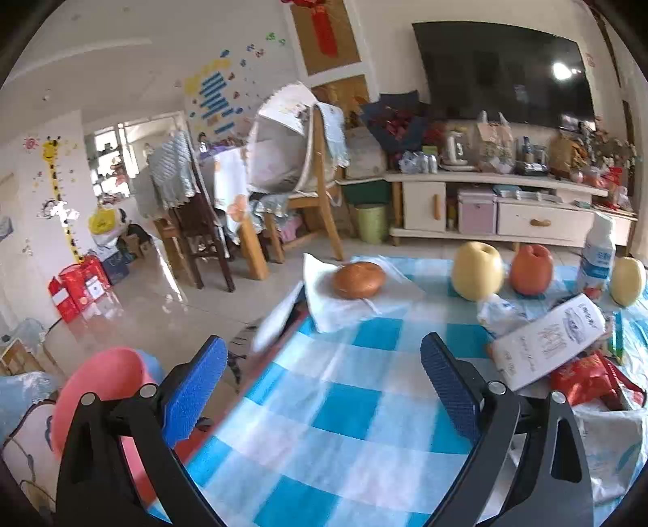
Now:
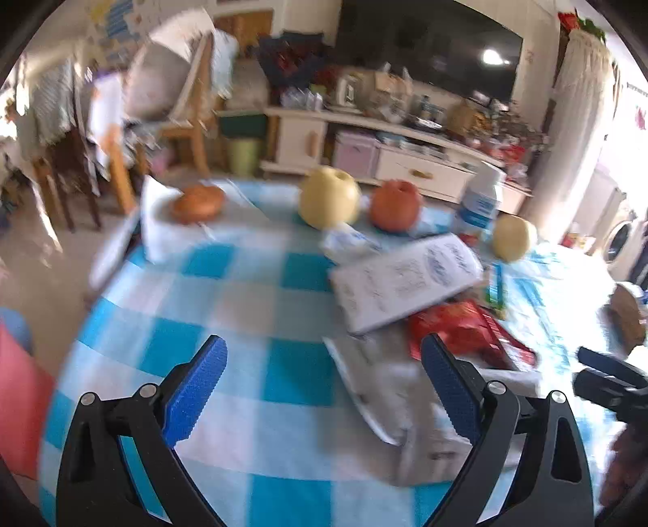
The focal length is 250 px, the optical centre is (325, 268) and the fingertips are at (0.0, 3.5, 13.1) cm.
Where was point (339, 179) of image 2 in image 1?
[486, 253]
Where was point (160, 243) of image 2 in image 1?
[327, 316]
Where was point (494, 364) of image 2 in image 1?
[612, 406]
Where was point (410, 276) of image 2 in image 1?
[553, 338]
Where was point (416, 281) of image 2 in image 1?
[558, 342]
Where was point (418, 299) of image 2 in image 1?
[559, 357]
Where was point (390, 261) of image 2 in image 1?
[538, 328]
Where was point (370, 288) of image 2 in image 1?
[524, 353]
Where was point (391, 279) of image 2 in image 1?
[540, 343]
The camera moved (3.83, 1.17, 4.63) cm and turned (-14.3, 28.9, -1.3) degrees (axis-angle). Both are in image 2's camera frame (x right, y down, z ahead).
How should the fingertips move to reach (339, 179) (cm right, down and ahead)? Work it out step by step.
Same point in image 1: (486, 253)
Lens distortion: too large to triangulate
Depth ≈ 28.8 cm
Right of the camera ≈ 1.7 cm
Down from the camera ≈ -10.7 cm
Offset = (right, down, depth) - fingertips = (1.7, -10.7, 28.8) - (0.0, 3.5, 13.1) = (1.7, -14.2, 15.7) cm
Between the fingers? no
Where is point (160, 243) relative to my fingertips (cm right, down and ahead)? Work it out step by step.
Same point in image 1: (327, 316)
Lens distortion: too large to triangulate
Depth ≈ 26.0 cm
Right of the camera ≈ -20.6 cm
Down from the camera ≈ -3.1 cm
Offset = (right, down, depth) - fingertips = (-20.6, -3.1, 26.0) - (0.0, 3.5, 13.1) = (-20.6, -6.6, 12.9) cm
Between the fingers? no
